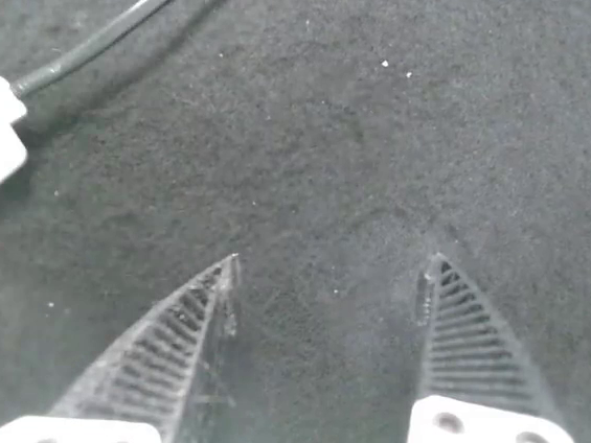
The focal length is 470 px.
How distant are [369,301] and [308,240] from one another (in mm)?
27

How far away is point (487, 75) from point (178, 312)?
0.127 meters

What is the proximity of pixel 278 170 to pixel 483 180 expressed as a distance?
0.219 feet

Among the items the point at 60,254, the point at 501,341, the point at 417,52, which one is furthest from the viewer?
the point at 417,52

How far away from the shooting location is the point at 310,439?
0.463 ft

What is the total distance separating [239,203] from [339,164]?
0.034 meters

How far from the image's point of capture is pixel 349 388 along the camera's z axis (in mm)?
144

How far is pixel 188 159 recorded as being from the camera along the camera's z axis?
14.5 cm

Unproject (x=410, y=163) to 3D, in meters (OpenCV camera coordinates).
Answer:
(0.037, -0.019, 0.154)

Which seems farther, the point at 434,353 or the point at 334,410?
the point at 334,410

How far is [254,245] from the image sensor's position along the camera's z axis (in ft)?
0.476

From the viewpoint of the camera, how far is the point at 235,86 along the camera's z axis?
149mm

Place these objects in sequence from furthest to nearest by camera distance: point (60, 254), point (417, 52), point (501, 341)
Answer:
1. point (417, 52)
2. point (60, 254)
3. point (501, 341)

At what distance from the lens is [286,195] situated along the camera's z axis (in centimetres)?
14.8

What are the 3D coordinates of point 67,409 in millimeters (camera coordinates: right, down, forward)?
(-36, 30, 76)

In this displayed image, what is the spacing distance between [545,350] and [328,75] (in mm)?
110

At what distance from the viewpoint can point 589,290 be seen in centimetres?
15.6

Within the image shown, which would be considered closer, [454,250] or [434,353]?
[434,353]

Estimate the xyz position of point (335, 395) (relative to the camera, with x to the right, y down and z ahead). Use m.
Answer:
(0.012, 0.052, 0.143)

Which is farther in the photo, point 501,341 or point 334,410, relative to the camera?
point 334,410

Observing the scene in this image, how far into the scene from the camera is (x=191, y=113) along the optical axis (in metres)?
0.147

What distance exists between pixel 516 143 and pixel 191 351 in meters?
0.125

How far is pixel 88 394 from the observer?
0.257ft
